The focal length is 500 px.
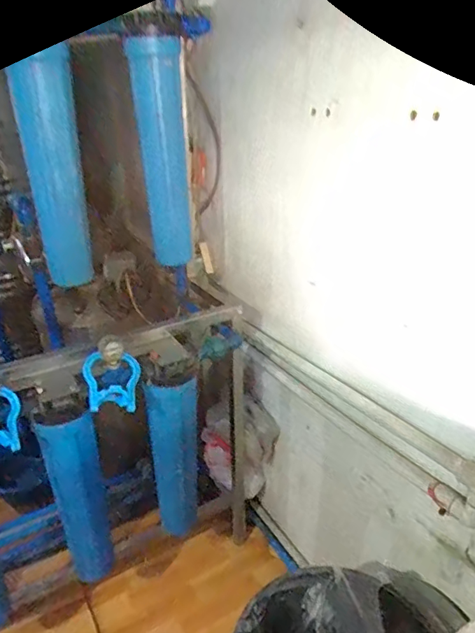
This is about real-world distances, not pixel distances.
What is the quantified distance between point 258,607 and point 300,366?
60.0cm

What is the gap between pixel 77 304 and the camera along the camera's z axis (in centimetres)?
168.9

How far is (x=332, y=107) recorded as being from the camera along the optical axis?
1003 mm

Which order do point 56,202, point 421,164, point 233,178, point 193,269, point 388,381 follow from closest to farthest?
point 421,164, point 388,381, point 56,202, point 233,178, point 193,269

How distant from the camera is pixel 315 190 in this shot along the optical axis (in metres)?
1.140

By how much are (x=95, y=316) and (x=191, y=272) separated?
38.1 centimetres

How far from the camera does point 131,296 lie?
1.718m

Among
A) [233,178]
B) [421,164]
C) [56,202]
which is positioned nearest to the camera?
[421,164]

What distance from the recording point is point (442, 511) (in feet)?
3.173

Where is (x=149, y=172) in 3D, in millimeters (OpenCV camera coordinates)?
(-224, -368, 1272)

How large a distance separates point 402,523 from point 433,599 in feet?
0.536

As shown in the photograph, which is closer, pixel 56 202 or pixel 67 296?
pixel 56 202

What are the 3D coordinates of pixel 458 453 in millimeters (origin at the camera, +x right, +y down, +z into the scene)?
(404, 251, 910)

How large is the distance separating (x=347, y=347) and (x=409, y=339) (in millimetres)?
192

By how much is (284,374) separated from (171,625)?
855mm

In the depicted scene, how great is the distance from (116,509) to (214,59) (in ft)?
5.017

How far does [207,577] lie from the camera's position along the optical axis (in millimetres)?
1680

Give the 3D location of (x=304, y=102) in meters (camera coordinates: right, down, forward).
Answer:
(0.143, -0.460, 1.071)

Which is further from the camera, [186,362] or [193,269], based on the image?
[193,269]

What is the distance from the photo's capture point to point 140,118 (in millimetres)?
1223

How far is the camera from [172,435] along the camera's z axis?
135.3cm

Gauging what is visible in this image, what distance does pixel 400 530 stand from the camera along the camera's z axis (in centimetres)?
117.0

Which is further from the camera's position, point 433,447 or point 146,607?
point 146,607
